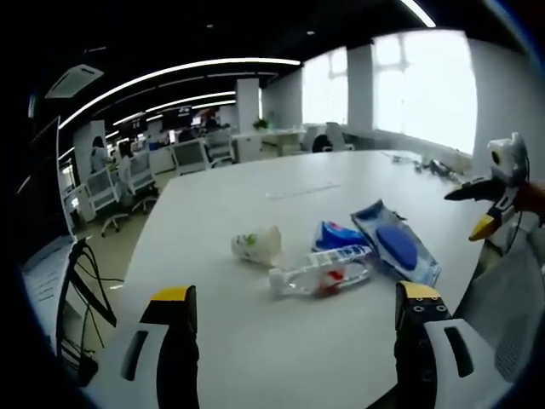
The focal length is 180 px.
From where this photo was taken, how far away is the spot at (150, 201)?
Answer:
7.7 ft
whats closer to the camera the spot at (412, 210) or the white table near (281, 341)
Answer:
the white table near (281, 341)
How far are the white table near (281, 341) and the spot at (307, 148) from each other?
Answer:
8.4 ft
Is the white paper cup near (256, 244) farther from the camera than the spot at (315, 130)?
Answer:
nope
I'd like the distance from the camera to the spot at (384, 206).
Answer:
1.2 ft
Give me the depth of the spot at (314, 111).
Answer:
12.7 ft
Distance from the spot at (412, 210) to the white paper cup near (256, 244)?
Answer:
1.7 ft
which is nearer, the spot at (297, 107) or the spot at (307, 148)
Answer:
the spot at (307, 148)
